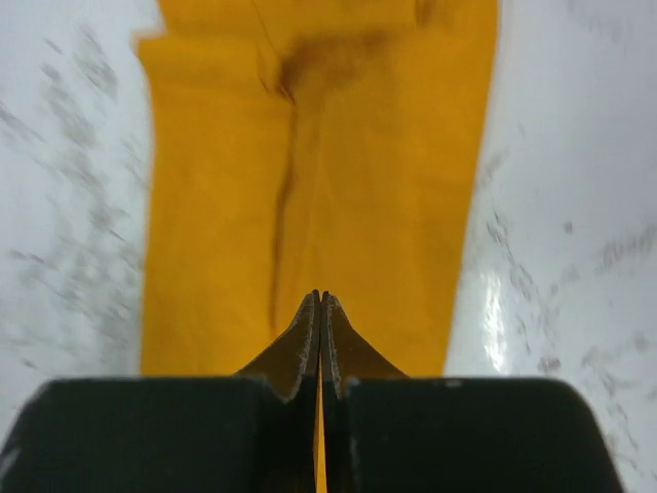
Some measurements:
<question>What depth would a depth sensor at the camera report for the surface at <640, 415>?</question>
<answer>Somewhere near 0.23 metres.</answer>
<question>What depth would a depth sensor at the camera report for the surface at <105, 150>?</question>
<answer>Somewhere near 0.31 metres.</answer>
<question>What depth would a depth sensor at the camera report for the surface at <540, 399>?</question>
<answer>Somewhere near 0.03 metres.</answer>
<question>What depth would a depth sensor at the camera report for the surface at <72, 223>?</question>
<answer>Somewhere near 0.32 metres.</answer>
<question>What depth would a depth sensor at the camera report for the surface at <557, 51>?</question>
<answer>Somewhere near 0.23 metres.</answer>
